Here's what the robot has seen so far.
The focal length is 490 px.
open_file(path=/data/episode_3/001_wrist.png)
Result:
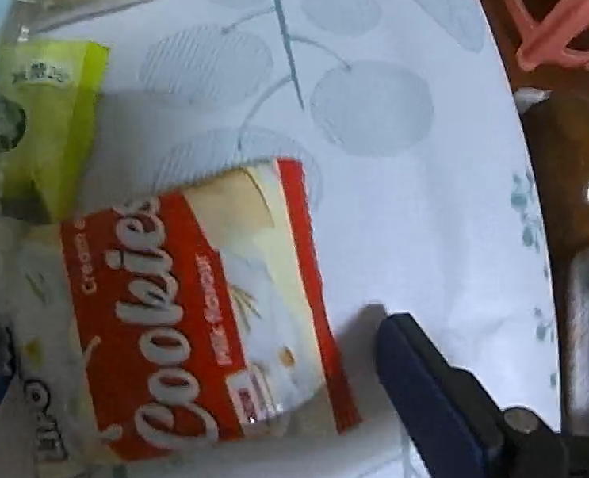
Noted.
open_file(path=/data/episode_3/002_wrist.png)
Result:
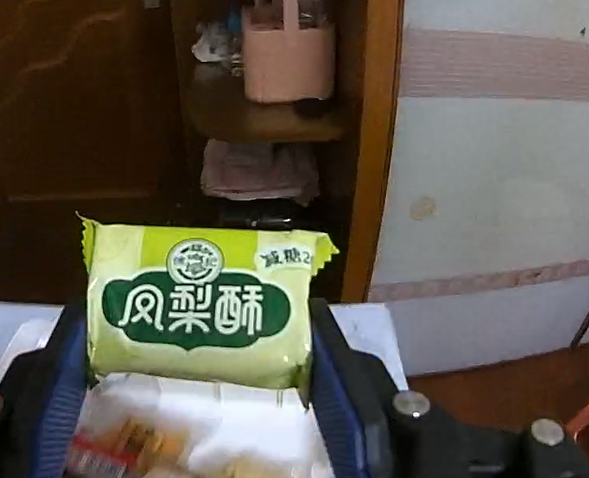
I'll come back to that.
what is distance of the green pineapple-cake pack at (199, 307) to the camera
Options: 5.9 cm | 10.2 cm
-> 10.2 cm
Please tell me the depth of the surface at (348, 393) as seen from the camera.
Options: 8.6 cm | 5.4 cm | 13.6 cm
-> 8.6 cm
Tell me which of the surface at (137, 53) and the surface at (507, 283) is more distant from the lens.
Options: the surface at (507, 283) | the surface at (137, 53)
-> the surface at (137, 53)
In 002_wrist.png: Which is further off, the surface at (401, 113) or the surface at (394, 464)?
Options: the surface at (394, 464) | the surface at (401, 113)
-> the surface at (401, 113)
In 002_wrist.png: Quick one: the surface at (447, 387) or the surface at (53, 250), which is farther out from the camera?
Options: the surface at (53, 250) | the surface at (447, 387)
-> the surface at (53, 250)
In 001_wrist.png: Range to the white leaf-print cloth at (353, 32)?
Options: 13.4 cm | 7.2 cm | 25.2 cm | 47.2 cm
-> 13.4 cm
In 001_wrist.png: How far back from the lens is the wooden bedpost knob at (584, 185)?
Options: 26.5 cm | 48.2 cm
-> 26.5 cm
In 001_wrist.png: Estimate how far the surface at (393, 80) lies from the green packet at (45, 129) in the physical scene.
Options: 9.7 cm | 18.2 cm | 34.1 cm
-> 9.7 cm
